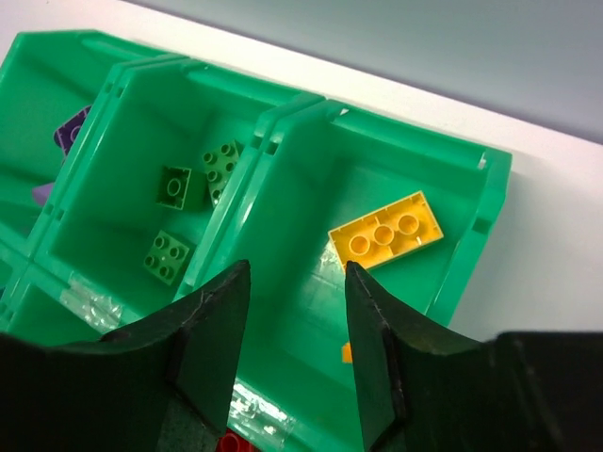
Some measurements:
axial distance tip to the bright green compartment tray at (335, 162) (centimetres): 12.2
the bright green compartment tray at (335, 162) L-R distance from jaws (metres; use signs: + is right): 0.023
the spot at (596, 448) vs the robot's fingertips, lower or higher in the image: lower
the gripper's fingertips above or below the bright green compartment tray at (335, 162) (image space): below
